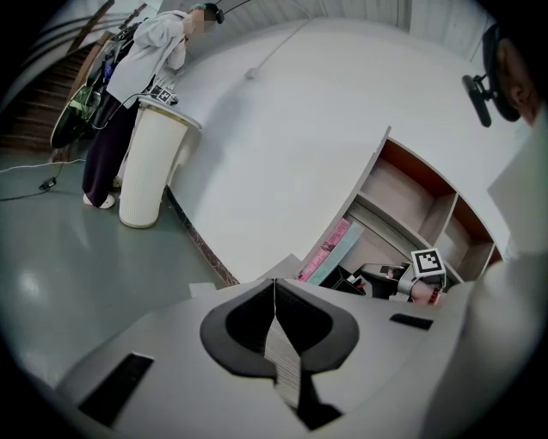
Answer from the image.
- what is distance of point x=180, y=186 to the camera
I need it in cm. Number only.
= 99.8
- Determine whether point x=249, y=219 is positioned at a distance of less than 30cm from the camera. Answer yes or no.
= no
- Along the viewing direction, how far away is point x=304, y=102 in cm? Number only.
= 52.2
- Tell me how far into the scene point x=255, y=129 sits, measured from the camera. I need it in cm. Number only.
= 64.6
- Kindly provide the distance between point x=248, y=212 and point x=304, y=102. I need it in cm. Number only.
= 64.7
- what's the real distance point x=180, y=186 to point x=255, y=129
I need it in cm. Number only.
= 84.9
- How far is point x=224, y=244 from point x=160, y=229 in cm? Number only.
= 51.2
